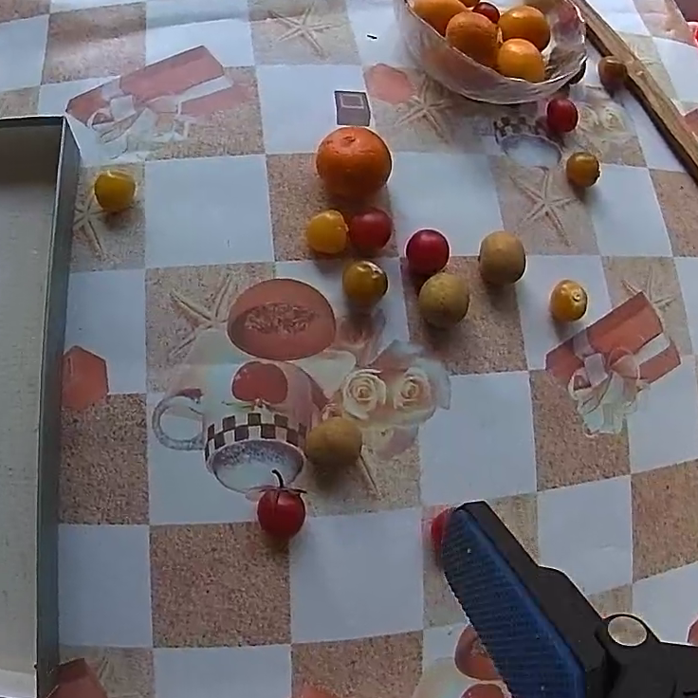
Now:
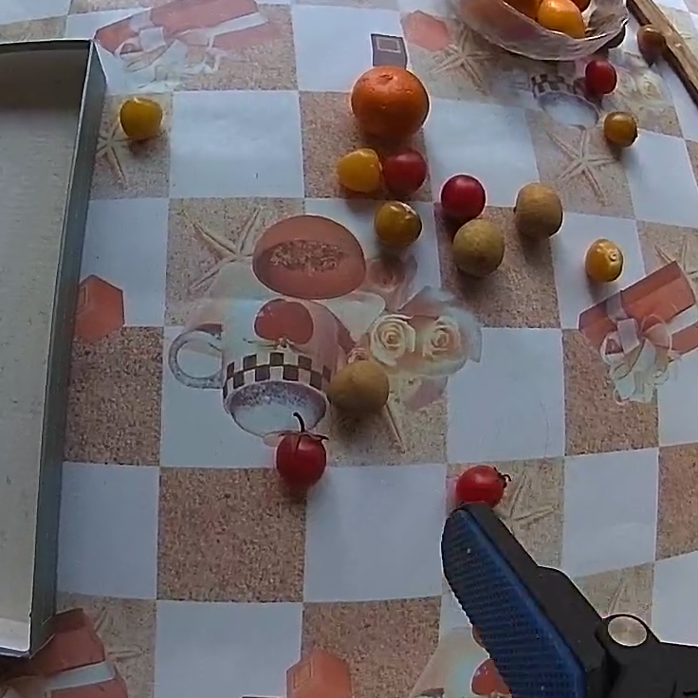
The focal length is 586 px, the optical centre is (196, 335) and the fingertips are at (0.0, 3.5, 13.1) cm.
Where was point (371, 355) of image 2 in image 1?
[344, 411]
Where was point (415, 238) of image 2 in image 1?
[383, 294]
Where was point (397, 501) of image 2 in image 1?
[375, 545]
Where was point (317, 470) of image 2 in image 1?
[297, 522]
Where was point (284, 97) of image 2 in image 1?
[252, 161]
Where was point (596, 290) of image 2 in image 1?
[562, 330]
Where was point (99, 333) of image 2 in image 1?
[85, 402]
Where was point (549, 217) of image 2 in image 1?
[513, 264]
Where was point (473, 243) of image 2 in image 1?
[438, 297]
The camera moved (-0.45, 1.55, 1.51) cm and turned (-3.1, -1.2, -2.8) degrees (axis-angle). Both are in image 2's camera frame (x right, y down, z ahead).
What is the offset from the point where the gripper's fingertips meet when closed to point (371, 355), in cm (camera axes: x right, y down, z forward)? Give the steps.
Match in image 1: (344, 411)
Lens distortion: small
Without the rotation = (344, 411) rotated by (3.1, 1.2, 2.8) degrees = (353, 387)
Parallax in y = 387 − 355 = 32 px
Pixels from centre = 387 − 335 = 52 px
Depth = (focal length × move down − pixels from centre × move ahead) ÷ parallax = (586 × 1.55 − 52 × 1.51) ÷ 32 = (908.3 − 78.52) ÷ 32 = 829.78 ÷ 32 = 25.9 cm
Right of the camera ≈ 8.0 cm
Down from the camera ≈ 0.9 cm
Offset = (right, down, depth) − fingertips = (8.0, 0.9, 25.9) − (0.0, 3.5, 13.1) = (8.0, -2.6, 12.8) cm
Between the fingers? no
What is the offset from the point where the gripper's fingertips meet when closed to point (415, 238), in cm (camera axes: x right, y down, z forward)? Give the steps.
Match in image 1: (383, 294)
Lens distortion: too large to triangulate
Depth by eye ≈ 25.3 cm
Right of the camera ≈ 10.1 cm
Down from the camera ≈ -4.4 cm
Offset = (right, down, depth) − fingertips = (10.1, -4.4, 25.3) − (0.0, 3.5, 13.1) = (10.1, -7.9, 12.2) cm
Between the fingers? no
